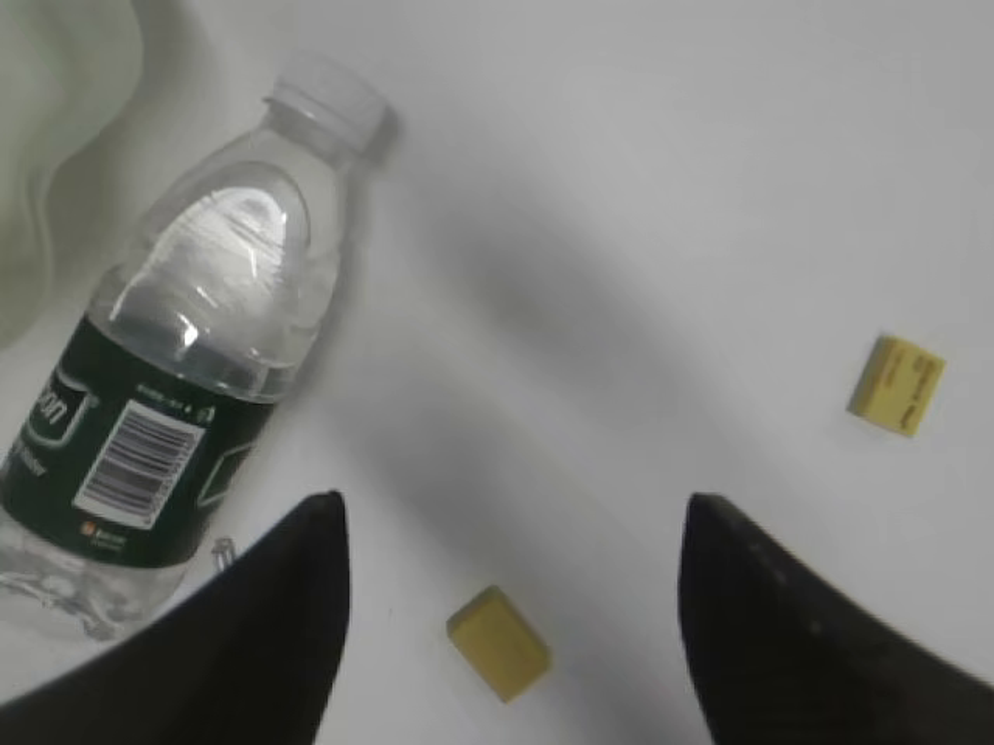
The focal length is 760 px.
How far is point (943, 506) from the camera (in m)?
0.293
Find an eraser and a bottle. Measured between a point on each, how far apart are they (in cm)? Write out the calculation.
Eraser: pixel (903, 373), depth ≈ 27.3 cm
Bottle: pixel (194, 334), depth ≈ 20.4 cm
Gap across the image ≈ 22.5 cm
Depth gap = 27.3 − 20.4 = 6.9 cm
Distance = √(gap across the image² + depth gap²) = √(22.5² + 6.9²) = 23.5 cm
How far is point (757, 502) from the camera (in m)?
0.284
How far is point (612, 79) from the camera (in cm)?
26.3
